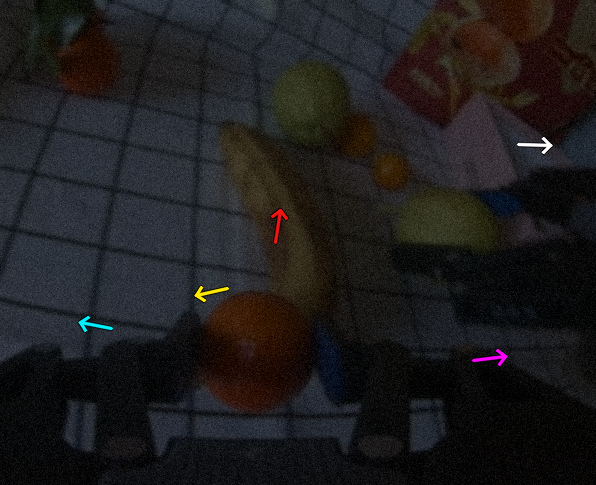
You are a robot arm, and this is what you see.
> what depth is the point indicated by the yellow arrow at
8.3 inches
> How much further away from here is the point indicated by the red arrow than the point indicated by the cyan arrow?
2.1 inches
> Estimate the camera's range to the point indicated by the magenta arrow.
11.6 inches
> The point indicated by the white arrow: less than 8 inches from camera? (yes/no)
no
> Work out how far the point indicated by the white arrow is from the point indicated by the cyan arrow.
19.5 inches
